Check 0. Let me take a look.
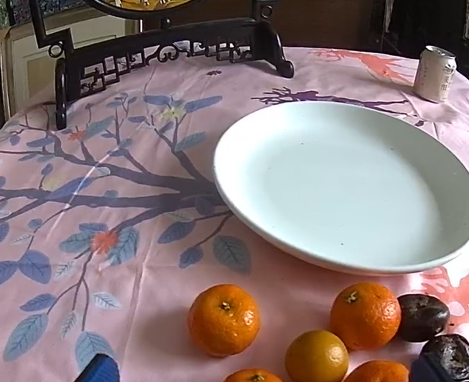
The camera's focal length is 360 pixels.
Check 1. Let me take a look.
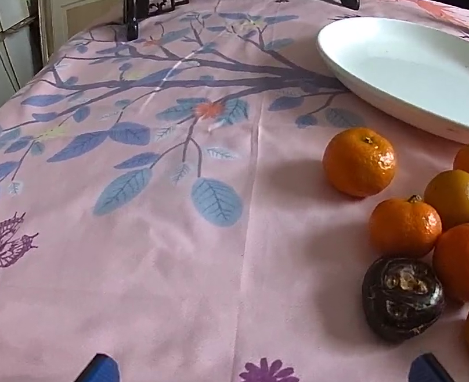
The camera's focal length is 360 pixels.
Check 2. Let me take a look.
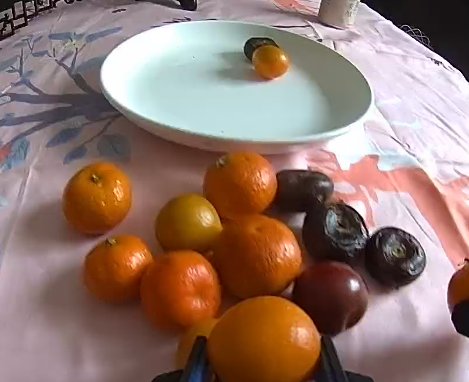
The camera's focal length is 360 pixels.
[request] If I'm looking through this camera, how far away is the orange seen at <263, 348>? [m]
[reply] 0.094 m.
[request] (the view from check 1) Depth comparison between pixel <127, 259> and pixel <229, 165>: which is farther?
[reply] Pixel <229, 165>.
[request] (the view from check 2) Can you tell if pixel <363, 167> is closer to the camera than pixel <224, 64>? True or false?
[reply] True.
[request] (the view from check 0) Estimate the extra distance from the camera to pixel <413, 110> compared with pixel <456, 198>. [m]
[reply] 0.189 m.
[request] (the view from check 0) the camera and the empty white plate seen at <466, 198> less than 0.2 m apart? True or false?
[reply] False.
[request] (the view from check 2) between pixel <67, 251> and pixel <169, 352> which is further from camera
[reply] Pixel <67, 251>.
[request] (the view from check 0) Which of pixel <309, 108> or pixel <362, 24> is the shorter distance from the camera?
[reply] Pixel <309, 108>.
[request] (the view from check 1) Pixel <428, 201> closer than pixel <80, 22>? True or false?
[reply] True.
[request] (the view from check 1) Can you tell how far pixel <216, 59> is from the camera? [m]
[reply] 0.377 m.
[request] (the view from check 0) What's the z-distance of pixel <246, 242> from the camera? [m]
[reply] 0.283 m.
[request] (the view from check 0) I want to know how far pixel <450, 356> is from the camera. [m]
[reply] 0.176 m.
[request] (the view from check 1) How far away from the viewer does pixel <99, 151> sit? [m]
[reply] 0.266 m.
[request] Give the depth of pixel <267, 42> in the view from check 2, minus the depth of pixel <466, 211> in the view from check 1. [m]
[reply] 0.220 m.
